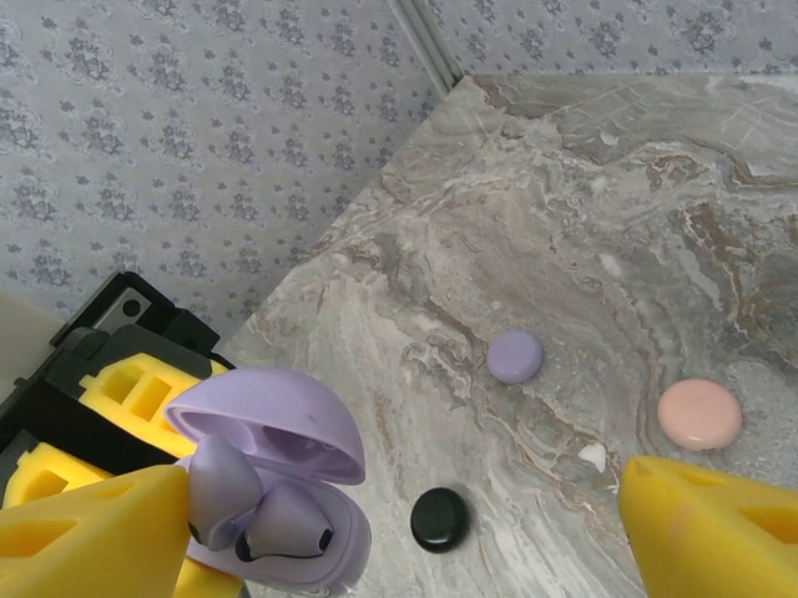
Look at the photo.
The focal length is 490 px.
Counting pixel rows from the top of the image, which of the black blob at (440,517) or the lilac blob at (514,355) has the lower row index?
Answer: the lilac blob
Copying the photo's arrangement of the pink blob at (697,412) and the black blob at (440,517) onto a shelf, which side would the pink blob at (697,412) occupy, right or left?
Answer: right
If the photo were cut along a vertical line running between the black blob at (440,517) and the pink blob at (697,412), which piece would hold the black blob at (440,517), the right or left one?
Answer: left
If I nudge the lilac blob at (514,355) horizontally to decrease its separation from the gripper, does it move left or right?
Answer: left
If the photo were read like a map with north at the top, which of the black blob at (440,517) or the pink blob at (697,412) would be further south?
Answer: the black blob
